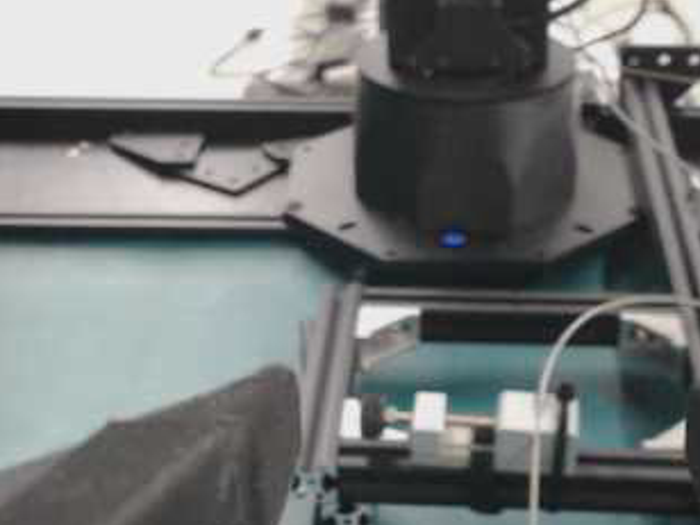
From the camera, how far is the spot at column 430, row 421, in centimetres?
I'd say 57.1 centimetres.
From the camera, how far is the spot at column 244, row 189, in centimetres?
I'd say 87.1 centimetres.
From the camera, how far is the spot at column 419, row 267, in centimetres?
I'd say 75.6 centimetres.
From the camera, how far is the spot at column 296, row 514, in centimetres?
I'd say 59.9 centimetres.
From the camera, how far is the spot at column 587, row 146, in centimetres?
I'd say 87.2 centimetres.
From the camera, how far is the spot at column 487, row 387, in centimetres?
I'd say 67.9 centimetres.
